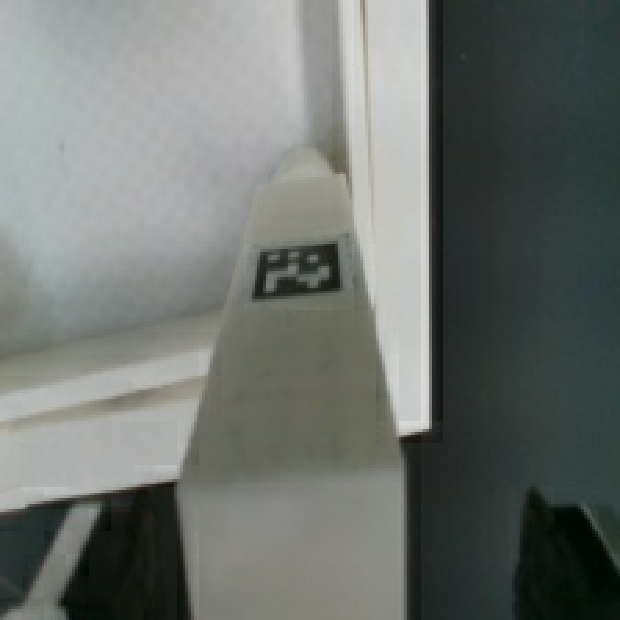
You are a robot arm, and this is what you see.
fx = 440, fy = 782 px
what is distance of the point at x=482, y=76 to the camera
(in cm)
Roughly 18.2 cm.
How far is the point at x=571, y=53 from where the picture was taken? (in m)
Its depth is about 0.181 m.
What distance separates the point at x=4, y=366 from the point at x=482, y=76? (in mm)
About 219 mm apart.
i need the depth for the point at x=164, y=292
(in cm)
The point at x=164, y=292 sits about 19.6 cm away.
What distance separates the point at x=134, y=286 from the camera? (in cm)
I'd estimate 19.5 cm.
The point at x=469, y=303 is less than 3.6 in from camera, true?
No.
